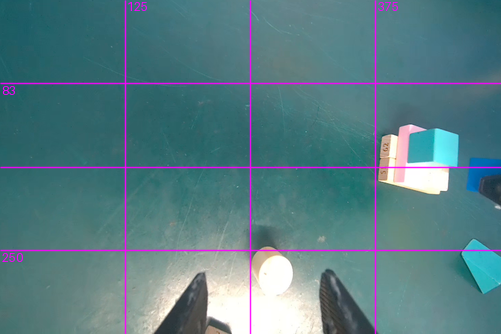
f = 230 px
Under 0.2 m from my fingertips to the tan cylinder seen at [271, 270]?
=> Yes
